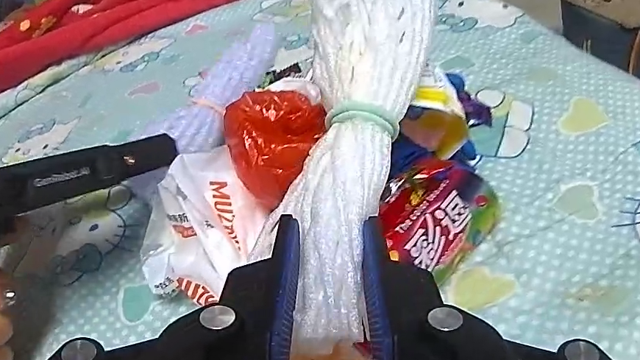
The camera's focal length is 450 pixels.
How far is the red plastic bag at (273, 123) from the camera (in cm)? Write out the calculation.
True size ≈ 4.1 cm
Endpoints: (239, 177), (295, 91)
Size in pixels = √((295 - 239)² + (177 - 91)²) = 103 px
Distance = focal length · true size / size in pixels = 450 · 4.1 / 103 = 17.9 cm
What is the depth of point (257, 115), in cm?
17.6
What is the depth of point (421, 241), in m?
0.177
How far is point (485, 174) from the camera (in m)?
0.237
